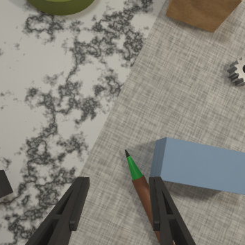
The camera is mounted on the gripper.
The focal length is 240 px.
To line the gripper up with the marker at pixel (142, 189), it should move 1.5 centimeters to the right and 8.3 centimeters down.
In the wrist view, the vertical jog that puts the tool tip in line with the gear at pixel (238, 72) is 2.4 centimeters up.
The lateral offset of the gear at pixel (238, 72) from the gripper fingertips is 12.3 centimeters to the right.
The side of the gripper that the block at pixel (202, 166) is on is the right.
